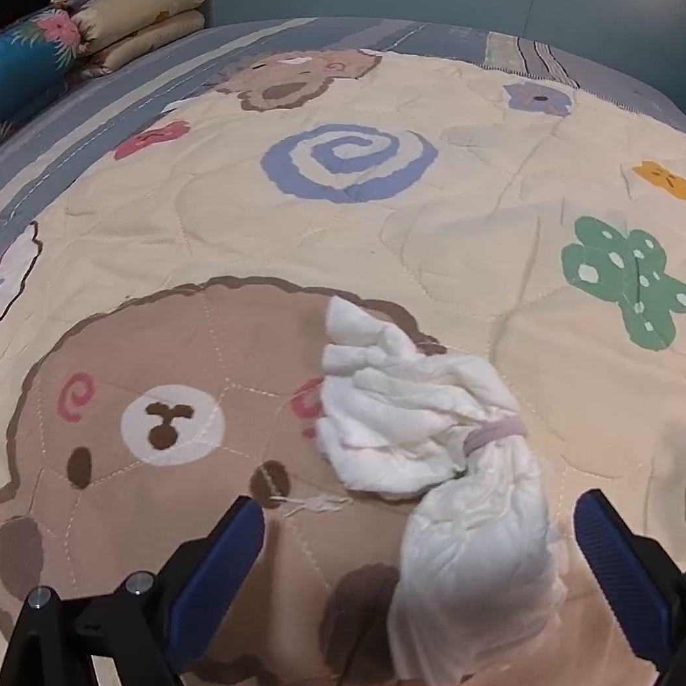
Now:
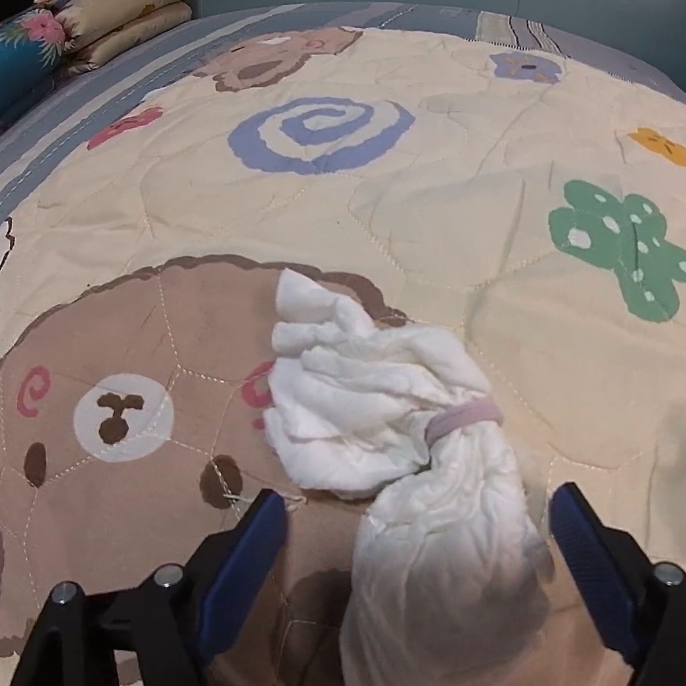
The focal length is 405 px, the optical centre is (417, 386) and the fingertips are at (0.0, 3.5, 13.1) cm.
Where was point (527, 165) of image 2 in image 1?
[541, 200]
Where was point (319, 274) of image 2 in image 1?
[359, 301]
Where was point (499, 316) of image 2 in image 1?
[519, 343]
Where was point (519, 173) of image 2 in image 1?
[534, 209]
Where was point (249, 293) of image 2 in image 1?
[293, 315]
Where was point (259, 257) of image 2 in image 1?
[301, 281]
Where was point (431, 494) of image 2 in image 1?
[471, 495]
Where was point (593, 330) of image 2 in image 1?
[599, 357]
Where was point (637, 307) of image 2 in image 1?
[637, 336]
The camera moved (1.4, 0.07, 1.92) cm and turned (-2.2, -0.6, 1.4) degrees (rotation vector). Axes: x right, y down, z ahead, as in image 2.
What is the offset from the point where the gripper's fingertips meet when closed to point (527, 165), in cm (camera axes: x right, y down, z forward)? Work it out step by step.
Same point in image 1: (541, 200)
Lens distortion: large, but it has little effect on this depth
Corrected for the turn = (541, 200) rotated by (2.2, 0.6, -1.4) degrees = (543, 177)
Parallax in x = 543 - 527 = 16 px
Pixels from centre = 543 - 417 = 126 px
Depth = (focal length * move right - pixels from centre * move ahead) / parallax = (405 * 1.4 - 126 * 1.92) / 16 = (567 - 241.92) / 16 = 325.08 / 16 = 20.3 cm
Right of the camera ~ 6.4 cm
Down from the camera ~ -12.9 cm
Offset = (right, down, depth) - fingertips = (6.4, -12.9, 20.3) - (0.0, 3.5, 13.1) = (6.4, -16.4, 7.2) cm
Would closing now pinch that exact spot? no
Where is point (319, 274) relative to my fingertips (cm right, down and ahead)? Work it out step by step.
Same point in image 1: (359, 301)
Lens distortion: small
Corrected for the turn = (359, 301) rotated by (2.2, 0.6, -1.4) degrees = (361, 286)
Parallax in x = 361 - 319 = 42 px
Pixels from centre = 361 - 417 = -56 px
Depth = (focal length * move right - pixels from centre * move ahead) / parallax = (405 * 1.4 - (-56) * 1.92) / 42 = (567 - (-107.52)) / 42 = 674.52 / 42 = 16.1 cm
Right of the camera ~ -4.1 cm
Down from the camera ~ -4.7 cm
Offset = (right, down, depth) - fingertips = (-4.1, -4.7, 16.1) - (0.0, 3.5, 13.1) = (-4.1, -8.2, 3.0) cm
Would closing now pinch that exact spot? no
